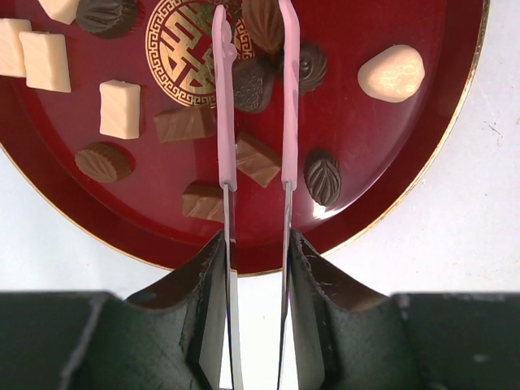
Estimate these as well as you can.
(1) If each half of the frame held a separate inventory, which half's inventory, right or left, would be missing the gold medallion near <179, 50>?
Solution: Right.
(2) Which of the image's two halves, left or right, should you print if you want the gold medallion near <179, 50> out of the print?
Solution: Right.
